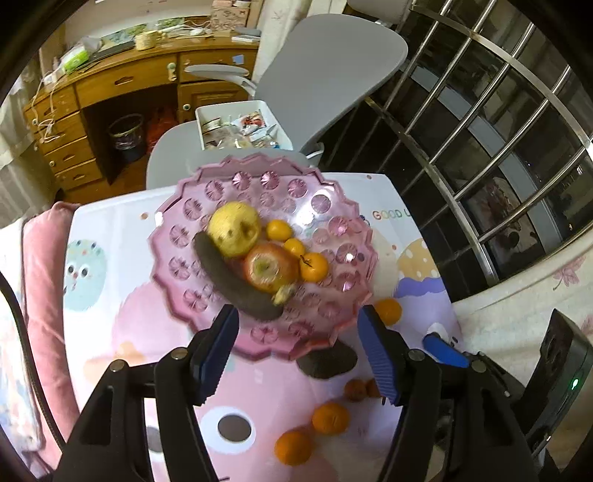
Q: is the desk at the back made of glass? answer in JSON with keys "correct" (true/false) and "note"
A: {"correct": false, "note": "the desk looks like brown wood, not glass"}
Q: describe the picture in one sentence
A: A black two-fingered gripper is over a table with a cartoon-print cover, where a pink scalloped bowl holds fruit and more fruit lies around it, with a grey chair, a wooden desk and a barred window behind.
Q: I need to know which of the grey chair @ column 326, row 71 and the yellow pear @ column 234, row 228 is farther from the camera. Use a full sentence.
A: Comparing the yellow pear @ column 234, row 228 and the grey chair @ column 326, row 71, the more distant object is the grey chair.
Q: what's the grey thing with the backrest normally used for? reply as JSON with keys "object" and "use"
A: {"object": "chair", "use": "sitting on"}
